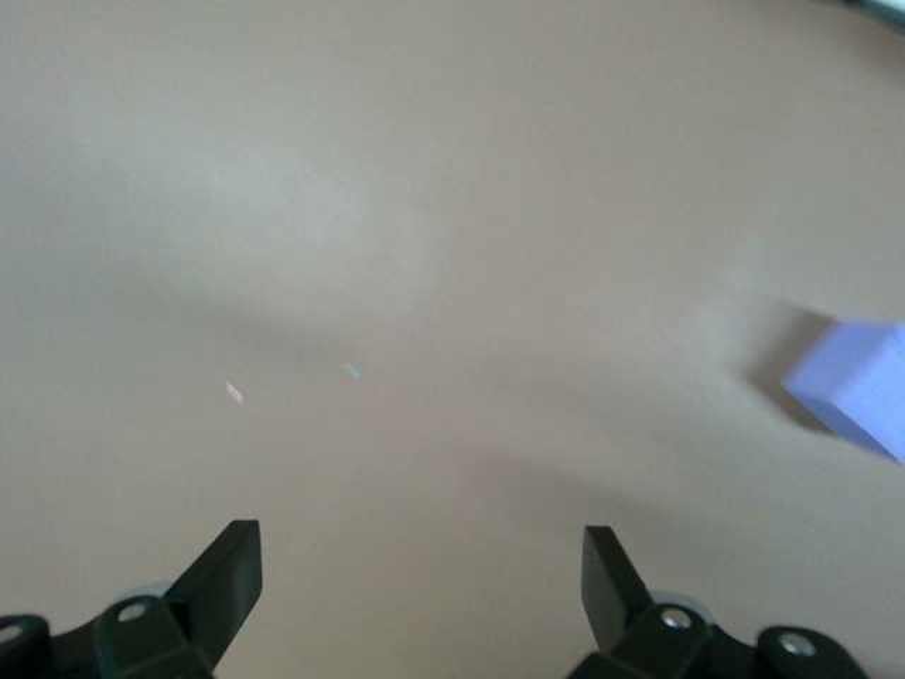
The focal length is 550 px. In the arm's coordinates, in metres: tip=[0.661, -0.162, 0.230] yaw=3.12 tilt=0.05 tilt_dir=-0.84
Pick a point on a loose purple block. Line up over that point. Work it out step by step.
Loose purple block: at (856, 389)
Going straight down, the gripper lands at: (454, 415)
Gap right in the picture ≈ 0.243 m
Gap up in the picture ≈ 0.024 m
Picture right, in the arm's axes = (cos(yaw), sin(yaw)) = (cos(3.12), sin(3.12)) = (-1.000, 0.022)
Picture up, in the arm's axes = (-sin(yaw), cos(yaw)) = (-0.022, -1.000)
Move = gap right × picture right + gap up × picture up = 0.243 × (-1.000, 0.022) + 0.024 × (-0.022, -1.000) = (-0.244, -0.019) m
Target = tip + move = (0.661, -0.162) + (-0.244, -0.019) = (0.417, -0.181) m
Length of the move = √((-0.244)² + (-0.019)²) = 0.245 m
Lined up before moving (within 0.02 m)? 0.245 ≥ 0.02, so no
